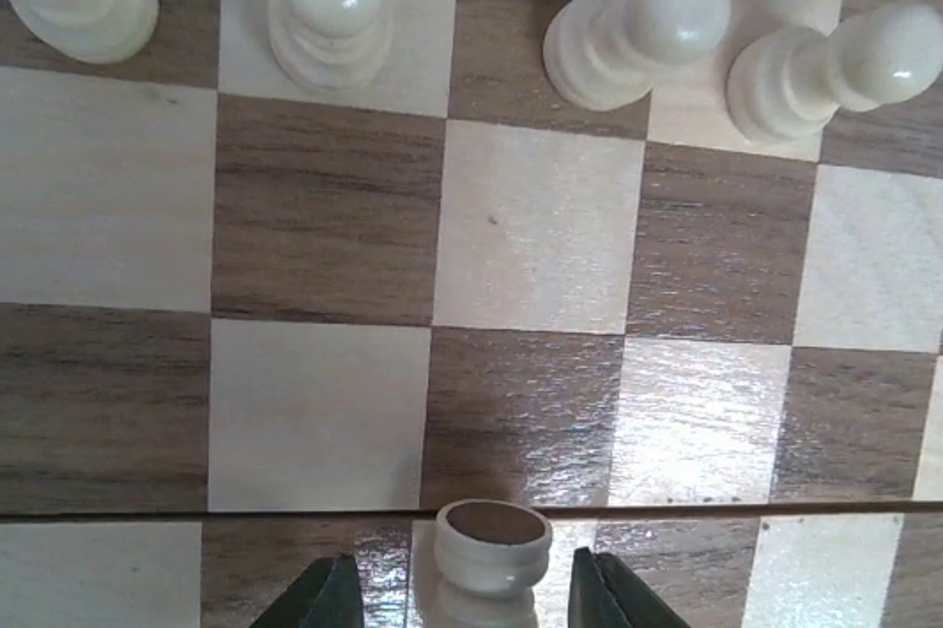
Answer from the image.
Looking down the gripper's axis, how far ahead of the tips is the beige pawn @ (793,78)? I need it in mm. Just the number.
31
What's the lateral misalignment of the beige pawn @ (793,78) relative to the jaws? I need it in mm. Just the number. Positive means right.
46
How far is the beige pawn @ (793,78) from the tool's pointing line, up or down, in the wrist camera image? I need it in mm. Just the number. Use signs: + is up.
64
